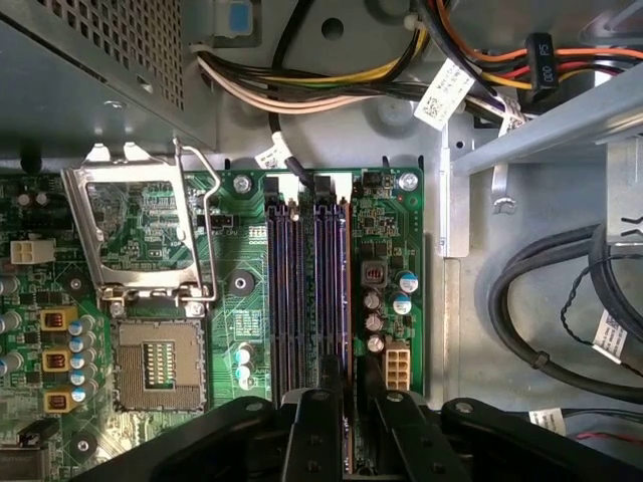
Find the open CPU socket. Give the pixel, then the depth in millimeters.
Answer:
(156,362), 179 millimeters

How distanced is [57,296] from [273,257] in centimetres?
10.2

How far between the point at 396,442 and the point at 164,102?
11.8cm

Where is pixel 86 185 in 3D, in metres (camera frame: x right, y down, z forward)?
(-0.093, -0.024, 0.156)

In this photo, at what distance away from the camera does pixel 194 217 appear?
17.0cm

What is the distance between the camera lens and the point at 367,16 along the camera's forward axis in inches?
7.06

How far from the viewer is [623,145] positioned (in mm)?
128

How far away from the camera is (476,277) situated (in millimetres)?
189

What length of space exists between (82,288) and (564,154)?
0.209 m

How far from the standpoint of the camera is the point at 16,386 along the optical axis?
181 millimetres

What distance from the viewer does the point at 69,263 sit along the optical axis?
178mm

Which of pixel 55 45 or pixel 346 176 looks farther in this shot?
pixel 346 176

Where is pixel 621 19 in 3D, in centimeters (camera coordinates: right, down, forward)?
(10.8, -8.1, 14.2)

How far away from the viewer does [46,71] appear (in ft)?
0.275

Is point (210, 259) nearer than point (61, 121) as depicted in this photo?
No

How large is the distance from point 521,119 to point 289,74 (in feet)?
0.307

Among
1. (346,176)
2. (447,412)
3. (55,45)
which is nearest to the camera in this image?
(55,45)

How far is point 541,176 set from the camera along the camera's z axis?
0.184m
